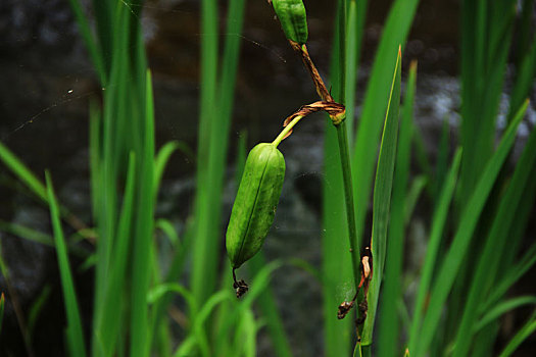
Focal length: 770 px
What's the camera's distance to the green stem located at x=349, y=196? Report lengths in millimetres. -> Somewhere near 324 millimetres.
From this vantage point, how far off is the spot at x=299, y=38? Report lengths in millimetres. -> The camera is 302 millimetres from the spot at x=299, y=38.
farther from camera: the blade of grass located at x=382, y=200 than the spot at x=265, y=189? -> yes
Distance, the green seed pod located at x=254, y=203 to the blade of grass located at x=382, y=200? Report lengths in millimetres. -> Looks like 99 millimetres.
Which of the green seed pod located at x=254, y=203 or the spot at x=110, y=23 is the shorter distance from the camera? -> It's the green seed pod located at x=254, y=203.
Judging from the image, how far is the green stem located at x=349, y=196 from the spot at x=299, y=38? Report lengths in millimetres. -> I'd say 70 millimetres.
Check whether the distance from the camera to the spot at x=528, y=156 is below 210 millimetres. -> no
How far are the spot at x=265, y=189 and the spot at x=110, y=23 from each other? Report lengths in millimetres. -> Roughly 246 millimetres.
